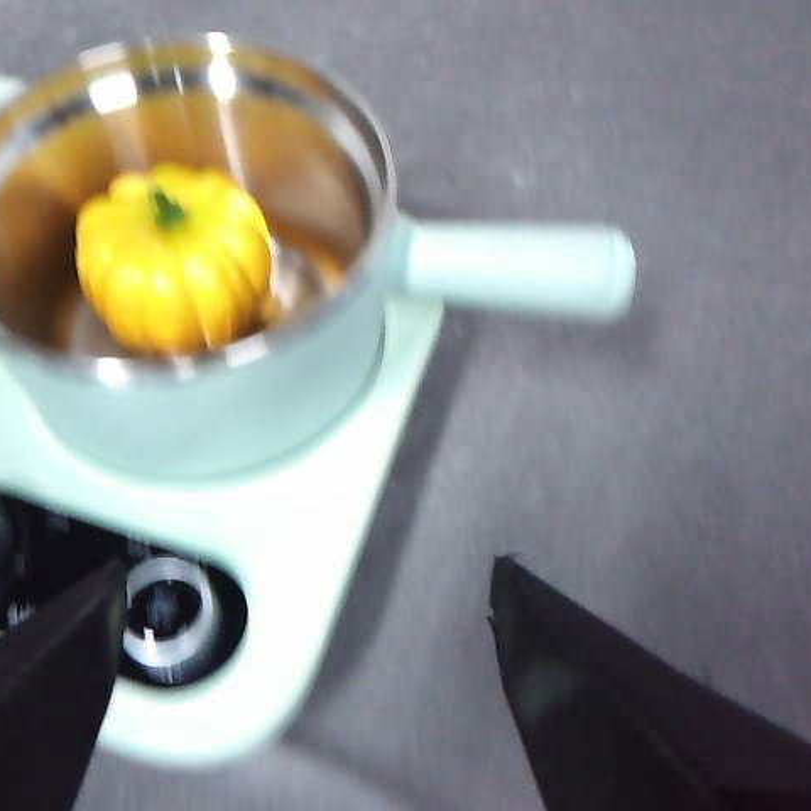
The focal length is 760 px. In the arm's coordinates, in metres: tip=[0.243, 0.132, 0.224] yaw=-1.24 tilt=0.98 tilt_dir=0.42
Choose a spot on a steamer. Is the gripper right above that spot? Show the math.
Steamer: pixel (176, 408)
Going straight down, the gripper lands at: (371, 784)
Offset right in the picture ≈ -0.052 m
Offset up in the picture ≈ 0.090 m
Picture right, in the arm's axes = (cos(yaw), sin(yaw)) = (cos(-1.24), sin(-1.24)) = (0.325, -0.946)
Picture up, in the arm's axes = (-sin(yaw), cos(yaw)) = (0.946, 0.325)
Move = offset right * picture right + offset up * picture up = -0.052 * (0.325, -0.946) + 0.090 * (0.946, 0.325) = (0.068, 0.078) m
New position = tip + move = (0.243, 0.132) + (0.068, 0.078) = (0.311, 0.210) m
Length of the move = sqrt(0.068^2 + 0.078^2) = 0.103 m
Lined up (within 0.02 m)? 0.103 >= 0.02, so no
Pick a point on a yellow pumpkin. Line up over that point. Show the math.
Yellow pumpkin: pixel (171, 254)
Going straight down, the gripper lands at: (371, 784)
Offset right in the picture ≈ -0.064 m
Offset up in the picture ≈ 0.166 m
Picture right, in the arm's axes = (cos(yaw), sin(yaw)) = (cos(-1.24), sin(-1.24)) = (0.325, -0.946)
Picture up, in the arm's axes = (-sin(yaw), cos(yaw)) = (0.946, 0.325)
Move = offset right * picture right + offset up * picture up = -0.064 * (0.325, -0.946) + 0.166 * (0.946, 0.325) = (0.136, 0.114) m
New position = tip + move = (0.243, 0.132) + (0.136, 0.114) = (0.379, 0.246) m
Length of the move = sqrt(0.136^2 + 0.114^2) = 0.177 m
Lined up before the move (within 0.02 m)? 0.177 >= 0.02, so no
